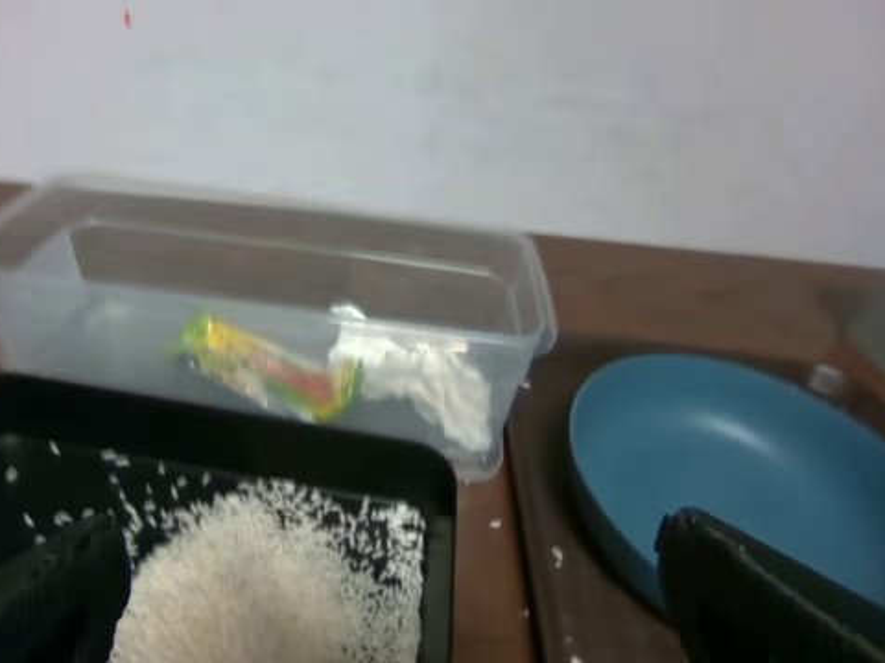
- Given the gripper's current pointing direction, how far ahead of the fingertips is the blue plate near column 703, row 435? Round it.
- 25 cm
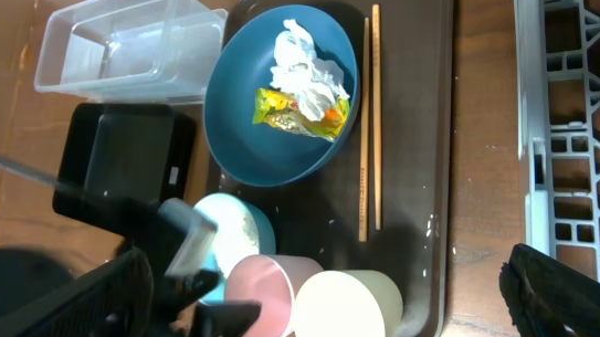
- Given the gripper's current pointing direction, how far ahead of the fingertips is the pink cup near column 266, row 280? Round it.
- 17 cm
